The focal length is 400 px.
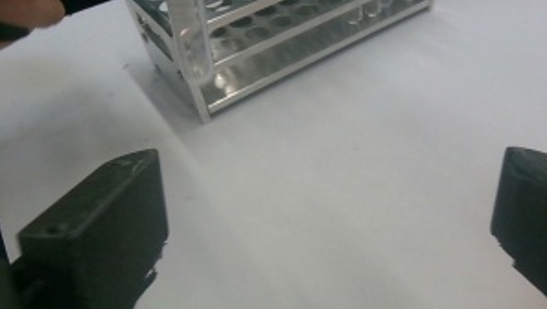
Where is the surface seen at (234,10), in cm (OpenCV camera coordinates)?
(-2.5, -9.4, 26.7)

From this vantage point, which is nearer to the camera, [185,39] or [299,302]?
[299,302]

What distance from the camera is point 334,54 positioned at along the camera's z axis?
0.343 metres

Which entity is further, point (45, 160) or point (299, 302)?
point (45, 160)

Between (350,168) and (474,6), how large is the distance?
0.232 m

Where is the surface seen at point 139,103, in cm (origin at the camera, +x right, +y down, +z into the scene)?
(-10.8, -4.1, 33.4)

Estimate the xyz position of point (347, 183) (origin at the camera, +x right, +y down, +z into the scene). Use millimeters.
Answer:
(46, 18, 245)

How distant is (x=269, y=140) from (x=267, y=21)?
0.089 meters

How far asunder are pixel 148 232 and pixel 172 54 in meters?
0.211

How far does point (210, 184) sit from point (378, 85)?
0.148m

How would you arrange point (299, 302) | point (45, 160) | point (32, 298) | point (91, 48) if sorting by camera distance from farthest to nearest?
1. point (91, 48)
2. point (45, 160)
3. point (299, 302)
4. point (32, 298)

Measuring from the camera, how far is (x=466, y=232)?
0.681 feet

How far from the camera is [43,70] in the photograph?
0.392m

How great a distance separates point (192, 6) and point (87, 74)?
0.561 feet

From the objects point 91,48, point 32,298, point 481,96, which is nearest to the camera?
point 32,298

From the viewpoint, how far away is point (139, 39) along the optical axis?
0.407 meters

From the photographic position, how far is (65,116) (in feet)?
1.104

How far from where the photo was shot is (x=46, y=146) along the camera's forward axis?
313 mm

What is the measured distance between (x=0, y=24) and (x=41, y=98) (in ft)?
0.471

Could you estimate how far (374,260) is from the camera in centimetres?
20.6

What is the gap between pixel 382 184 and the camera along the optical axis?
0.240 meters

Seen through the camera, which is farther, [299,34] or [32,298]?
[299,34]

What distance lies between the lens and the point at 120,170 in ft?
0.279
